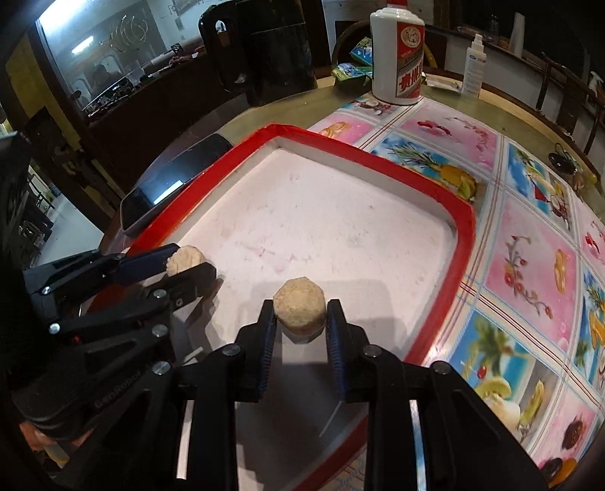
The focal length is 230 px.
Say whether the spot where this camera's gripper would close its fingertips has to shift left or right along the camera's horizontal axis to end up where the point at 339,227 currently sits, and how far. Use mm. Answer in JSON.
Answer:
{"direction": "right", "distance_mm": 28}

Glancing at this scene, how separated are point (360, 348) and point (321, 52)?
5.791 feet

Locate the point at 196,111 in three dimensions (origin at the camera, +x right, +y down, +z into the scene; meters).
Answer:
(-0.512, -0.675, 0.918)

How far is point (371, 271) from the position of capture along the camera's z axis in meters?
0.149

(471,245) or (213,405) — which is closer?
(213,405)

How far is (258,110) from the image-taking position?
0.315m

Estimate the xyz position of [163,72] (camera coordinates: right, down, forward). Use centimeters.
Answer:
(-62.6, -81.1, 69.5)

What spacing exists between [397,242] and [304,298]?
86 millimetres

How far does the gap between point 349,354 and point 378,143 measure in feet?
0.730

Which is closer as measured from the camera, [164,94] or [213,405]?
[213,405]

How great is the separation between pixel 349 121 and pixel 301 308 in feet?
0.797

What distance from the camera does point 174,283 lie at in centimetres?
11.4

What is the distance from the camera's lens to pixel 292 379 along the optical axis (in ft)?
0.401

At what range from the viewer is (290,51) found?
1.004 ft

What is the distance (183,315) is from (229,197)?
0.367ft

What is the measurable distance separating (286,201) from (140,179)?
0.334 metres

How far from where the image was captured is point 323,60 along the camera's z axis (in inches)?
48.24

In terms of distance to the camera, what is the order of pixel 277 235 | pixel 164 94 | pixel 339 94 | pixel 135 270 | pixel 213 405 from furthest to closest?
1. pixel 164 94
2. pixel 339 94
3. pixel 277 235
4. pixel 135 270
5. pixel 213 405

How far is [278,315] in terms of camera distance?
113mm

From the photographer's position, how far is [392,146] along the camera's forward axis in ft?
0.721

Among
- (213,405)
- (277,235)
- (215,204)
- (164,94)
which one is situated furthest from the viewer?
(164,94)

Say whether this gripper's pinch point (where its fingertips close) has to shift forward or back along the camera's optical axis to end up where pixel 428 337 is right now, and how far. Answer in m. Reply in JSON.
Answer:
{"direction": "back", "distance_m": 0.026}

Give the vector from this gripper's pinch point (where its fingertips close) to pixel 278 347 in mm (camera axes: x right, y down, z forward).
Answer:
(-15, 24, 4)

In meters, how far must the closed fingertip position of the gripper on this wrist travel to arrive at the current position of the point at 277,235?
0.067

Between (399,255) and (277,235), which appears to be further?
(277,235)

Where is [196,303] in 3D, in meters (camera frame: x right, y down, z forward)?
(-0.075, 0.039, 0.155)

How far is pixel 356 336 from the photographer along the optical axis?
0.087 meters
